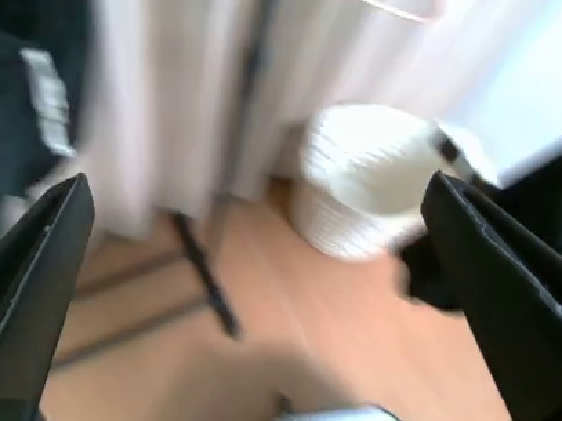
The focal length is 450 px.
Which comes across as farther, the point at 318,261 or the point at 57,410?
the point at 318,261

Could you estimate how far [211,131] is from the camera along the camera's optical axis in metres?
1.04

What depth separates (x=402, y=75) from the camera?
1.28 metres

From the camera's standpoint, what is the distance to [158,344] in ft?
3.97

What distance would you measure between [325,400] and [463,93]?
1.06 metres

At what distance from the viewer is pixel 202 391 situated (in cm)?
118.0

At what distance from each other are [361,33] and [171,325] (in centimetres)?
89.0

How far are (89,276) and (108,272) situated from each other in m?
0.06

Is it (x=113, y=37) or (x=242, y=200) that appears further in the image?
(x=242, y=200)

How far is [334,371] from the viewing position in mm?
1292

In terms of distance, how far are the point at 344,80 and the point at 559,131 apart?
710 mm

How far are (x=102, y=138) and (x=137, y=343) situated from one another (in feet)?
1.94

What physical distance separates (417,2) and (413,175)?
1.809 feet

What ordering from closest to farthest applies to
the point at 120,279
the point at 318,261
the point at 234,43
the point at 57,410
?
the point at 234,43 → the point at 57,410 → the point at 120,279 → the point at 318,261

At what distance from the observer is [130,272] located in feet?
4.21

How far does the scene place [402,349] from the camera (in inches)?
54.24

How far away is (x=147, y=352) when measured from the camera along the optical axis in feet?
3.91

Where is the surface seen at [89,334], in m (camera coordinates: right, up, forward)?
(-0.520, -0.338, 1.173)

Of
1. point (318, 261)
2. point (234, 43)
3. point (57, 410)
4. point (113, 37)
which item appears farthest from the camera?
point (318, 261)

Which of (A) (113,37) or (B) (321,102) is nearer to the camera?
(A) (113,37)

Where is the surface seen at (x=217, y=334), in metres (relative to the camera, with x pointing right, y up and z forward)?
(-0.182, -0.350, 1.264)

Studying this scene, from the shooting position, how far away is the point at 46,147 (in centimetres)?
54.2

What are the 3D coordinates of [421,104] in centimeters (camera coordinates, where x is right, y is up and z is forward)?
(43.8, 33.6, 148.8)
